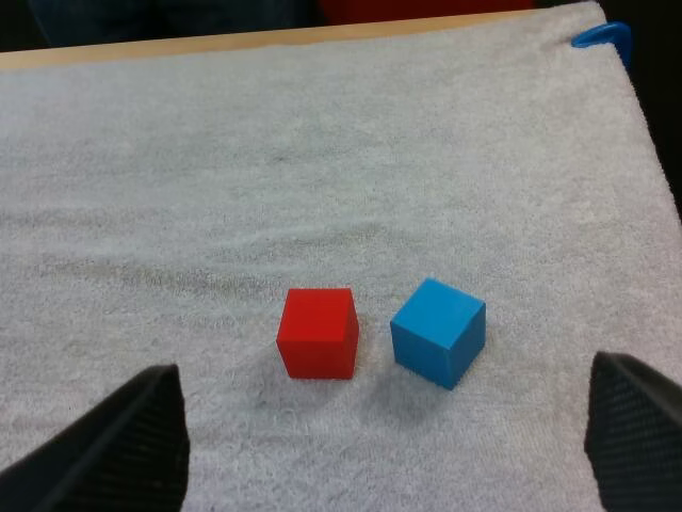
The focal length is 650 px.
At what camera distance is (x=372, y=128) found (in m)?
0.56

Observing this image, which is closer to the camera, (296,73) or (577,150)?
(577,150)

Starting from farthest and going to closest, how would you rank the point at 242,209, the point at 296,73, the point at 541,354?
the point at 296,73, the point at 242,209, the point at 541,354

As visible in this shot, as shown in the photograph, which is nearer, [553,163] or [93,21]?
[553,163]

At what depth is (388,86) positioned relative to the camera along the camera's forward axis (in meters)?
0.60

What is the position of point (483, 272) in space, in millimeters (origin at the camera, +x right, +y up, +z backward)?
(89, -4, -432)

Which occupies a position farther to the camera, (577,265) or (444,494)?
(577,265)

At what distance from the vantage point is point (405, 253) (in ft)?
1.49

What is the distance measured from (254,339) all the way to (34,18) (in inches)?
27.38

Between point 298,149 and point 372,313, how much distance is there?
0.20m

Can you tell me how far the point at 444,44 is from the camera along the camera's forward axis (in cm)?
64.5

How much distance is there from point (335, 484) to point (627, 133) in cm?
35.7

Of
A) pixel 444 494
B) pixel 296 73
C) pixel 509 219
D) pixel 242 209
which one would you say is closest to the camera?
pixel 444 494

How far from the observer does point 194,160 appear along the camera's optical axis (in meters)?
0.56

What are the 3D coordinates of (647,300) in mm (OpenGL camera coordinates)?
(182, -21, -400)

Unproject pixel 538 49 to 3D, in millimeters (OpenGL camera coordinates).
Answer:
(179, 204, -616)

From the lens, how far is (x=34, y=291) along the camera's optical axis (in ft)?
1.56

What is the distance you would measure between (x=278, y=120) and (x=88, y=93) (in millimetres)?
220

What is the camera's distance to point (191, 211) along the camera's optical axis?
0.52 m

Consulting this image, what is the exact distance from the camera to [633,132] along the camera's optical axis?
513 millimetres

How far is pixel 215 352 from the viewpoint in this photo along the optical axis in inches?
16.29

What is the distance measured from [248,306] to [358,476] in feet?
0.48

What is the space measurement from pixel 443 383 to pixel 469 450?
41mm
